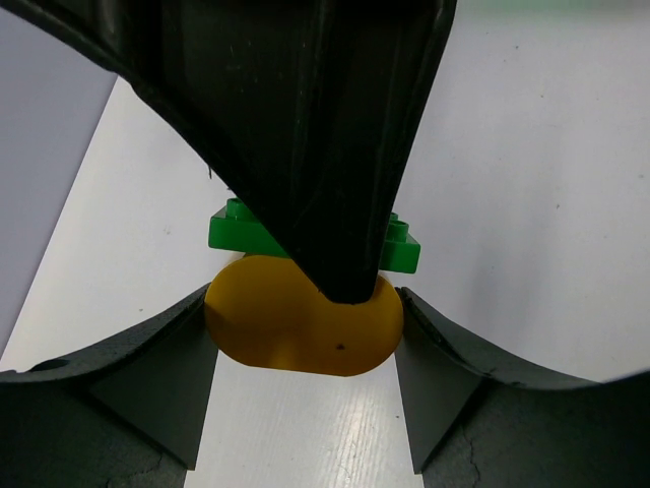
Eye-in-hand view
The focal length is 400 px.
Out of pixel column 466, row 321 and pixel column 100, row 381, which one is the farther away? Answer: pixel column 466, row 321
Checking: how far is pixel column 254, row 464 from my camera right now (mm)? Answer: roughly 330 millimetres
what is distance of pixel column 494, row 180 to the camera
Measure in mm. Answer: roughly 346 millimetres
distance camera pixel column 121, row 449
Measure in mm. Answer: roughly 74 millimetres
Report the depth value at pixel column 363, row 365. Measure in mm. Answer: roughly 123 millimetres
